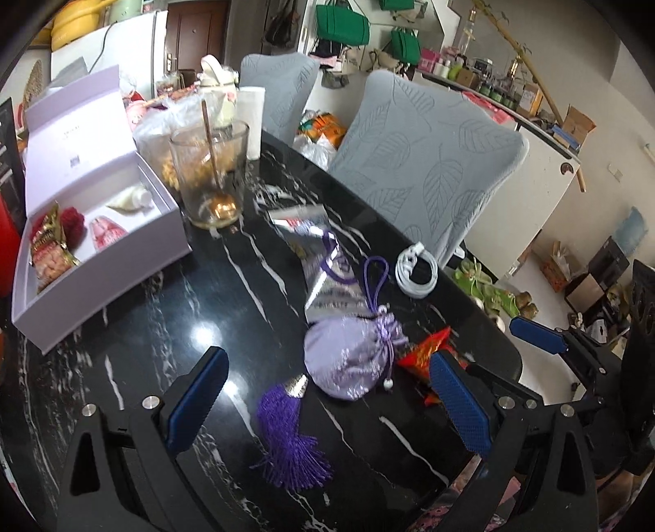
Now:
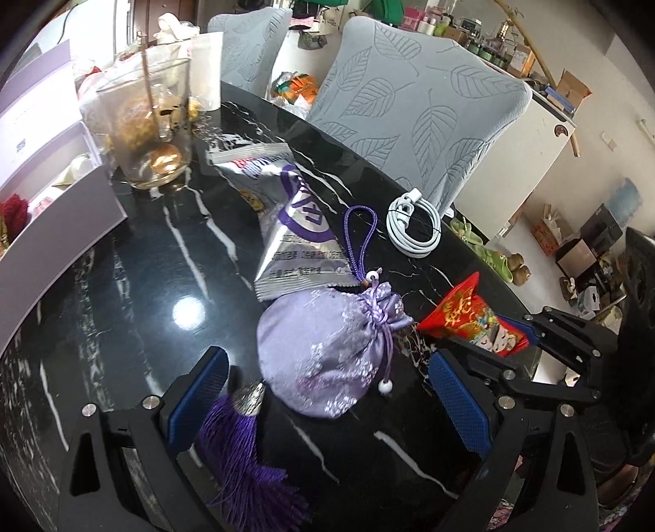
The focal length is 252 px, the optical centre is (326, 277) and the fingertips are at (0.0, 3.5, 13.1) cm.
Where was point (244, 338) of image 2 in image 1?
[292, 347]
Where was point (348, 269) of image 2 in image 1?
[365, 304]
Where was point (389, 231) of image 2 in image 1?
[397, 277]
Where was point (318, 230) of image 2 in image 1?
[347, 277]
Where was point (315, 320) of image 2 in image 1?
[344, 335]
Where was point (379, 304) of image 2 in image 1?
[386, 327]
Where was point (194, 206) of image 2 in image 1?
[250, 249]
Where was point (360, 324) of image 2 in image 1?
[373, 339]
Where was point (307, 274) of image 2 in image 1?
[338, 306]
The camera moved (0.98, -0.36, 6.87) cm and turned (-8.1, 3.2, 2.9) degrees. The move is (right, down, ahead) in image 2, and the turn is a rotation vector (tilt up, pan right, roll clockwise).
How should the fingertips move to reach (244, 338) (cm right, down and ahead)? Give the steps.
Match in image 1: (292, 347)
Lens distortion: too large to triangulate
Estimated depth ≈ 13.4 cm
Right of the camera ≈ -4.6 cm
Down from the camera ≈ 3.5 cm
From the fingertips = (right, down, depth) - fingertips = (-4.6, 3.5, 13.4) - (0.0, 3.5, 13.1) = (-4.6, 0.0, 0.3) cm
Between the fingers? maybe
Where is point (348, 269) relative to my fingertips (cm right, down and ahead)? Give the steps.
Match in image 1: (365, 304)
Lens distortion: small
With the camera's turn undone = (365, 304) rotated by (8.1, -3.2, -2.9) degrees = (351, 267)
Shift in x = 351 - 348 = 3 px, too small to triangulate
Estimated depth ≈ 16.3 cm
Right of the camera = (x - centre x) · depth / focal length = (348 - 326) · 16.3 / 252 = 1.4 cm
Down from the camera = (y - centre y) · depth / focal length = (269 - 277) · 16.3 / 252 = -0.5 cm
From the fingertips = (right, down, depth) - fingertips = (1.4, -0.5, 16.3) - (0.0, 3.5, 13.1) = (1.4, -4.0, 3.2) cm
Between the fingers? no
